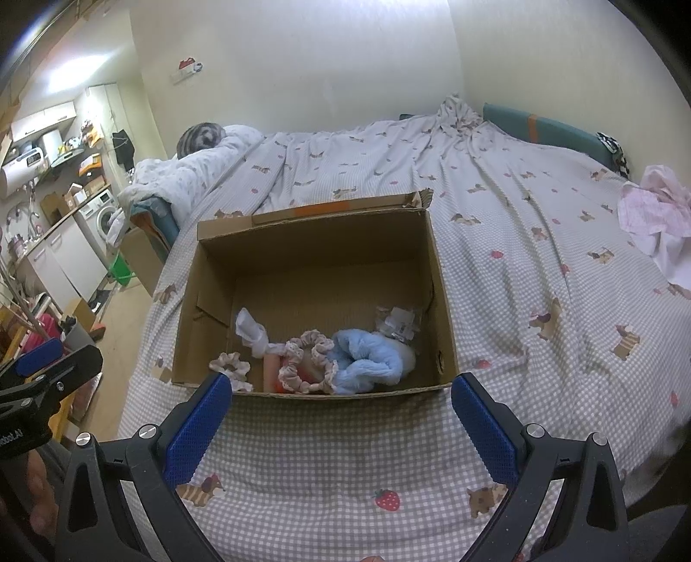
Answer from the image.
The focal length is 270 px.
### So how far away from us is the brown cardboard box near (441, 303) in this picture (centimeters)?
23.6 centimeters

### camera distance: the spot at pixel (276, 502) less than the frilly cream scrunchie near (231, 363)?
yes

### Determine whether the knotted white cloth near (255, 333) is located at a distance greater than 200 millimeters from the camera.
yes

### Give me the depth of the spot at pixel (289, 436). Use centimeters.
24.8 centimeters

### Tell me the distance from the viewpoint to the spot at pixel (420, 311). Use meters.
0.322 meters

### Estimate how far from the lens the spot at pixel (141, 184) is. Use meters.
0.506 meters

